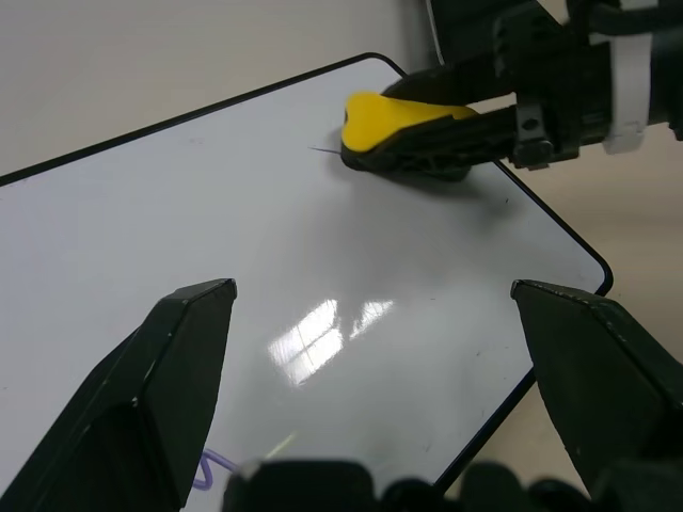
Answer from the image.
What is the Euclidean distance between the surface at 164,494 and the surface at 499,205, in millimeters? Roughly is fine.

214 mm

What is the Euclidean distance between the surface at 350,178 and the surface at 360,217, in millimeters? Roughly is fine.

24 mm

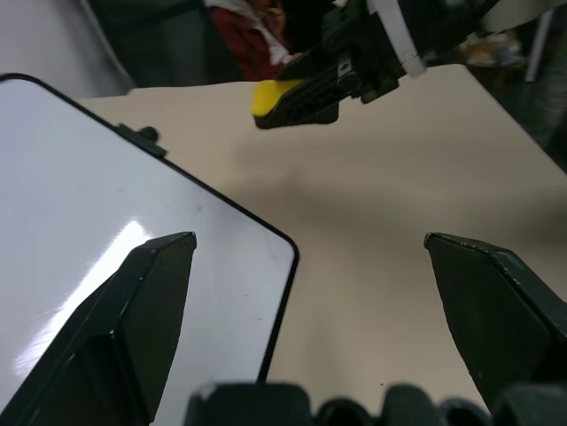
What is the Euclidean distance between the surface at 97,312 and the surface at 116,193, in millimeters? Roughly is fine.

155 mm

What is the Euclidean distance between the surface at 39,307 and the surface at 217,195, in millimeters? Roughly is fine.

120 mm

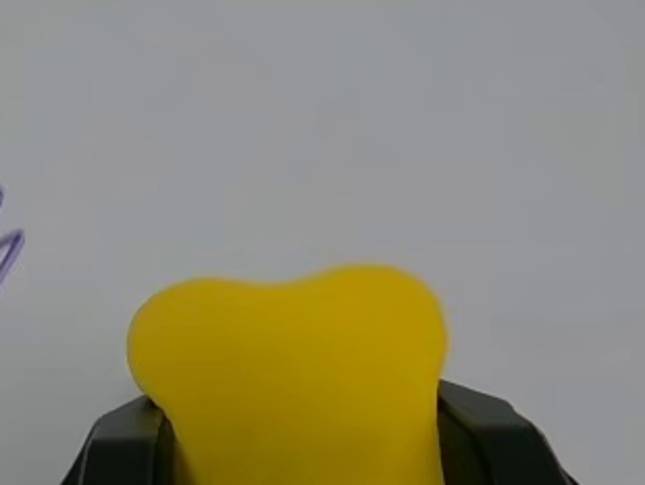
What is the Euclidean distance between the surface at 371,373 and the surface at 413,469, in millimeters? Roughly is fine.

12 mm

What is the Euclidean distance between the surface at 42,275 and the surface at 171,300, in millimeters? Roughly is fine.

74 mm

